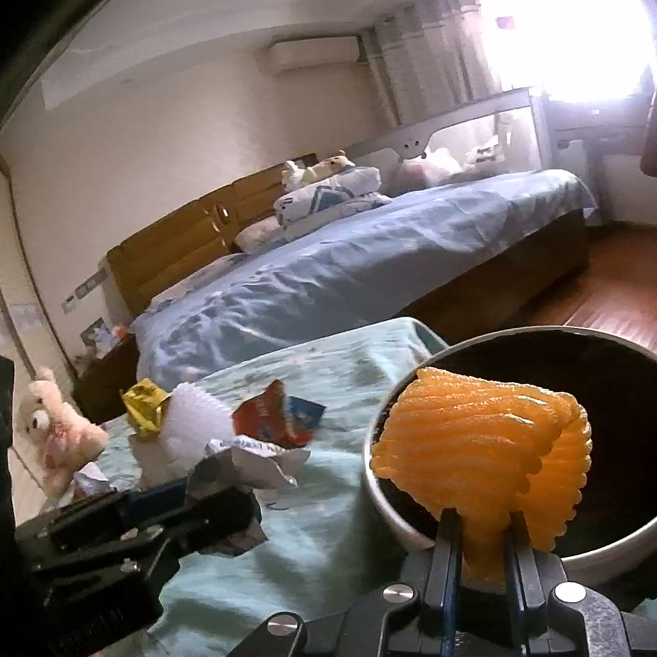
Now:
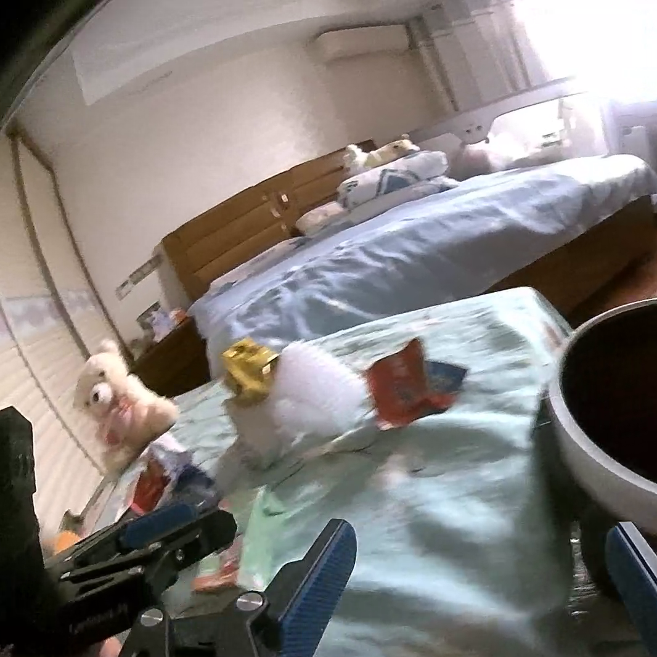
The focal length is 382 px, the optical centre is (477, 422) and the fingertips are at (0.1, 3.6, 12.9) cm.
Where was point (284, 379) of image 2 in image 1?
[172, 420]
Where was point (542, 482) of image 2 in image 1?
[361, 520]
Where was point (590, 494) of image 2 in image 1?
[394, 530]
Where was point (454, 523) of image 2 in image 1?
[286, 554]
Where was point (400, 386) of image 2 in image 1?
[263, 425]
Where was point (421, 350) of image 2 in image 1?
[281, 391]
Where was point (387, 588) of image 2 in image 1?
[233, 608]
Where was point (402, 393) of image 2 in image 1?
[265, 431]
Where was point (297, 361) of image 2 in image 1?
[183, 402]
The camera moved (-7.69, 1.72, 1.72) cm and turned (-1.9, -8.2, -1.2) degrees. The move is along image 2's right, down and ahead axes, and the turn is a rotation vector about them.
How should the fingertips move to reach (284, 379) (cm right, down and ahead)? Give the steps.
In image 1: (172, 420)
Lens distortion: too large to triangulate
Depth by eye: about 27.8 cm
Right of the camera: about -15.5 cm
Down from the camera: about -3.5 cm
From the fingertips = (right, down, depth) - fingertips = (-15.5, -3.5, 27.8) - (0.1, 3.6, 12.9) = (-15.6, -7.1, 14.9) cm
Between the fingers? no
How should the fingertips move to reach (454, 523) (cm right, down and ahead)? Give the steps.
In image 1: (286, 554)
Lens distortion: too large to triangulate
Depth by eye: about 20.7 cm
Right of the camera = (x - centre x) * depth / focal length = (454 - 477) * 20.7 / 382 = -1.2 cm
Down from the camera = (y - centre y) * depth / focal length = (523 - 422) * 20.7 / 382 = 5.5 cm
From the fingertips = (right, down, depth) - fingertips = (-1.2, 5.5, 20.7) - (0.1, 3.6, 12.9) = (-1.3, 1.9, 7.8) cm
Between the fingers? no
